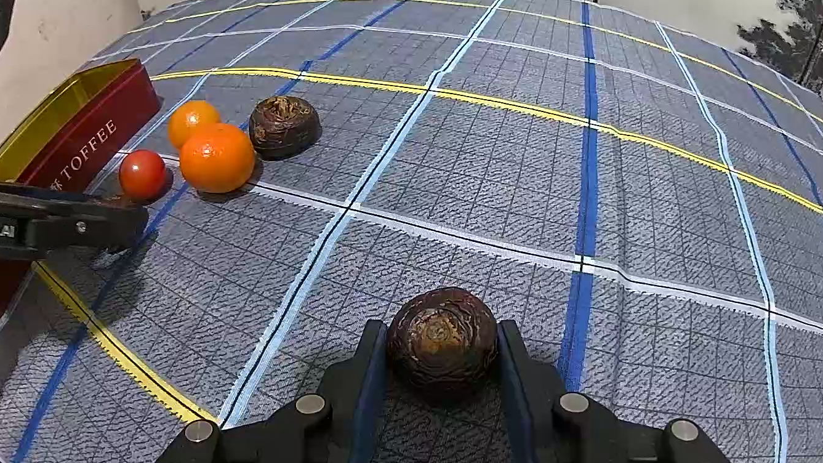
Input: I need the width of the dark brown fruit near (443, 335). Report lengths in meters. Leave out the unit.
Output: 0.032
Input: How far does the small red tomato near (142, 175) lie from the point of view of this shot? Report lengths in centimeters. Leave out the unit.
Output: 16.0
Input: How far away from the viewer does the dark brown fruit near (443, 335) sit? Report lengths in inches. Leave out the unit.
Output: 4.1
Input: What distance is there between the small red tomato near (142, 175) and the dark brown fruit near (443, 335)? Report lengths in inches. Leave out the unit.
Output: 7.3
